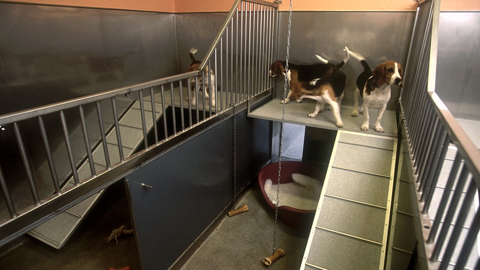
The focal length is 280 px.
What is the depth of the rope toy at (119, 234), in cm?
234.6
